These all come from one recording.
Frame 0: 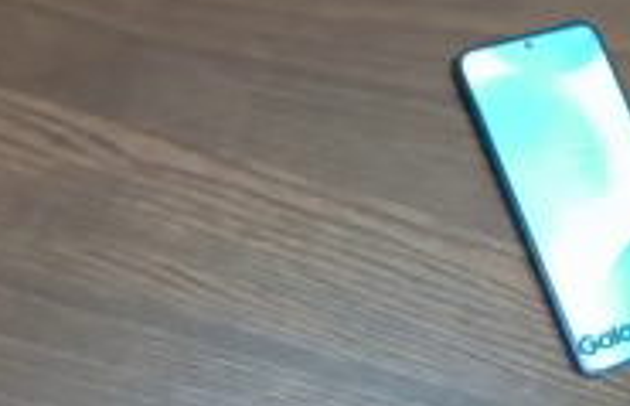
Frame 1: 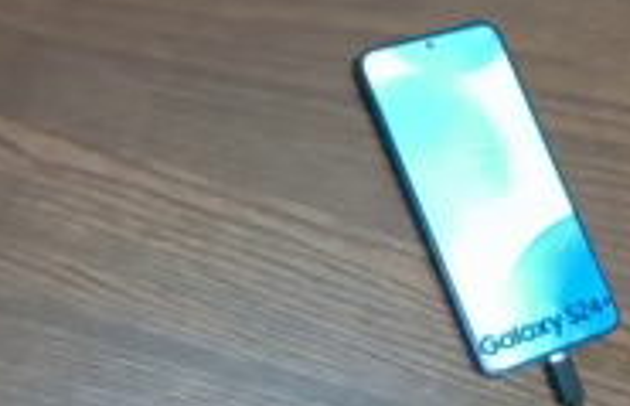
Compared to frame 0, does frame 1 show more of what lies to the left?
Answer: no
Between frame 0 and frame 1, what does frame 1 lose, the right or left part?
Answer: left
